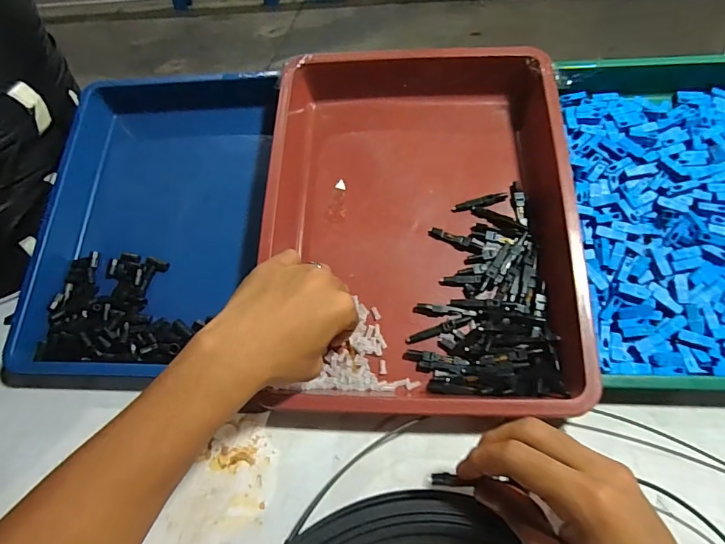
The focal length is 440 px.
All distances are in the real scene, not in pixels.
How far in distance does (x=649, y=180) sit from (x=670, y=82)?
12.2 cm

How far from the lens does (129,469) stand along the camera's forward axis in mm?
223

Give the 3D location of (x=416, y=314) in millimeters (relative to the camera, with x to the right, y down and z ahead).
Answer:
(49, 38, 399)

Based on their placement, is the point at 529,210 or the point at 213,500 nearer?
the point at 213,500

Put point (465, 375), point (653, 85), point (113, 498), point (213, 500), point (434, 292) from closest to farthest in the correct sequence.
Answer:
point (113, 498)
point (213, 500)
point (465, 375)
point (434, 292)
point (653, 85)

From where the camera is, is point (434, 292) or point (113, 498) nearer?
point (113, 498)

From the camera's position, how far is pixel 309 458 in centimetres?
34.0

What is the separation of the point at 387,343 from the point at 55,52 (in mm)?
471

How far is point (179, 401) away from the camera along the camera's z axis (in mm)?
243

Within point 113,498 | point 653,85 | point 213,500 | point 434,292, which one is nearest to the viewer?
point 113,498

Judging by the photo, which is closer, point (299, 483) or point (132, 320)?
point (299, 483)

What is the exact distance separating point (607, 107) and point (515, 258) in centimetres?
19.7

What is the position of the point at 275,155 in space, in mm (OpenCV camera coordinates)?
(-81, -110, 413)

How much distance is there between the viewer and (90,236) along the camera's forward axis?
1.529 ft

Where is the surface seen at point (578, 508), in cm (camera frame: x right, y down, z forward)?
(10.6, 11.5, 21.5)

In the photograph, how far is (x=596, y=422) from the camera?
1.134ft

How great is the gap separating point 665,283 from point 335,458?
0.316m

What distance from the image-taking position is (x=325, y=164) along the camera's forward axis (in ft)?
1.500

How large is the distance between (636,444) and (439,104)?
363 millimetres

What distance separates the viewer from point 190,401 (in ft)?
0.804

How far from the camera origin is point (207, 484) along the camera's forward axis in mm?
331

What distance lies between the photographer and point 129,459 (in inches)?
8.86

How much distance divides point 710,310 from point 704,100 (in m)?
0.222
